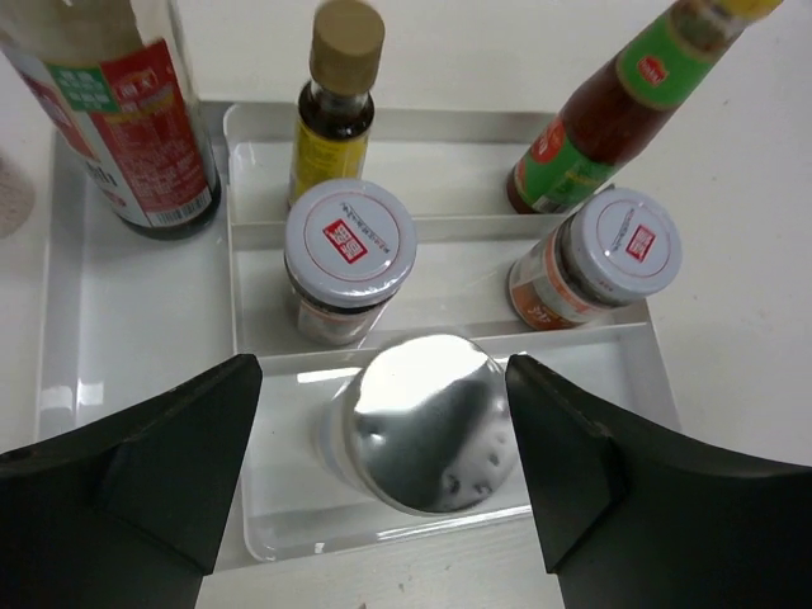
Lateral offset direction of the white divided tray located at column 114, row 330 relative to the TCP: left or right?

Left, that's it.

If you want to line up with the small yellow bottle located at column 333, row 114, is it a left or a right move?

For the small yellow bottle located at column 333, row 114, it's left.

State the distance between the gripper fingertips and the red sauce bottle located at column 609, row 108.

20.3 centimeters, roughly.

